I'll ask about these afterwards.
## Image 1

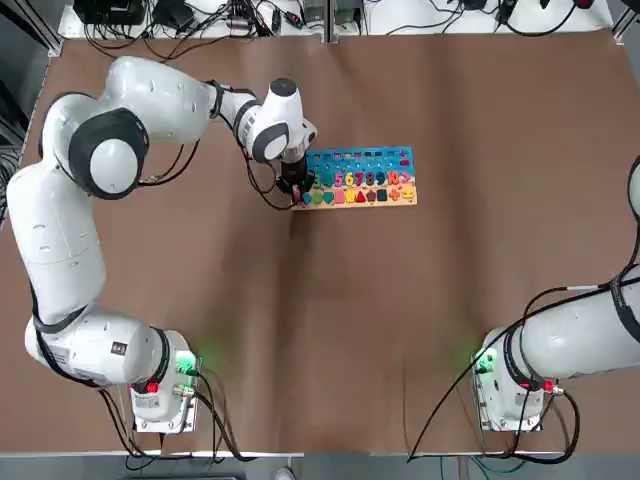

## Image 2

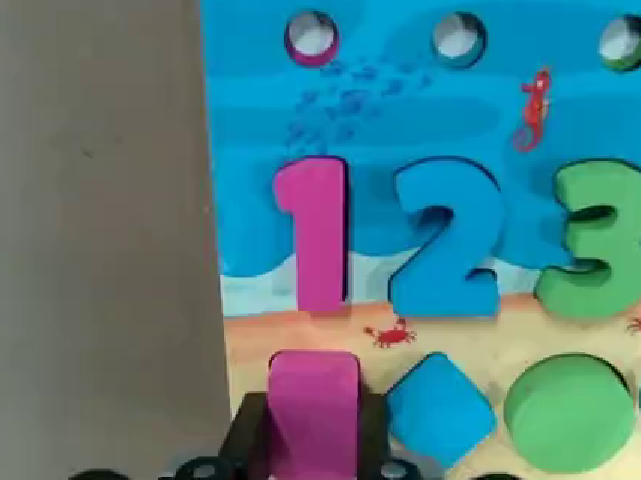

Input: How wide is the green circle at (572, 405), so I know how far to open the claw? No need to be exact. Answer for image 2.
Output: Around 3 centimeters.
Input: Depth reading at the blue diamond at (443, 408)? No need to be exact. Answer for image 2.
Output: Around 15 centimeters.
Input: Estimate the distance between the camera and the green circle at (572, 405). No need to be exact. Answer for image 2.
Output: Around 15 centimeters.
